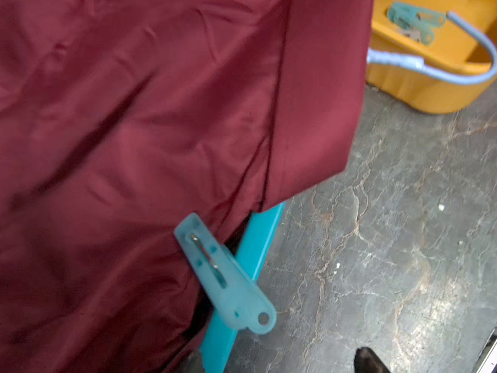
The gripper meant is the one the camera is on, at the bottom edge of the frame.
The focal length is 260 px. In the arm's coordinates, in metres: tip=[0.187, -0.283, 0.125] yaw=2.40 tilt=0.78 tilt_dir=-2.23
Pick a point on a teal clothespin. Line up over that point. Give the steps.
Teal clothespin: at (410, 17)
Where the gripper would land: (291, 331)
Gap right in the image ≈ 0.128 m
Gap up in the image ≈ 0.280 m
Image right, in the arm's axes = (cos(yaw), sin(yaw)) = (cos(2.40), sin(2.40)) = (-0.737, 0.675)
Image up, in the arm's axes = (-sin(yaw), cos(yaw)) = (-0.675, -0.737)
Move = gap right · image right + gap up · image up = 0.128 · (-0.737, 0.675) + 0.280 · (-0.675, -0.737) = (-0.283, -0.120) m
Target = tip + move = (0.187, -0.283) + (-0.283, -0.120) = (-0.096, -0.403) m
Distance to move = √((-0.283)² + (-0.120)²) = 0.307 m
Lined up already (within 0.02 m)? 0.307 ≥ 0.02, so no
